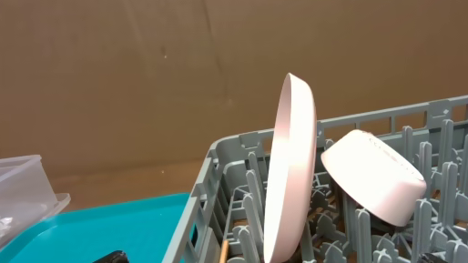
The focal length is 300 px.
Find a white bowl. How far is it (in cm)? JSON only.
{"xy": [289, 178], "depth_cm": 20.5}
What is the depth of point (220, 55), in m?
0.561
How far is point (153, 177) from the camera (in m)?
0.623
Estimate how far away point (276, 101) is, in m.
0.591
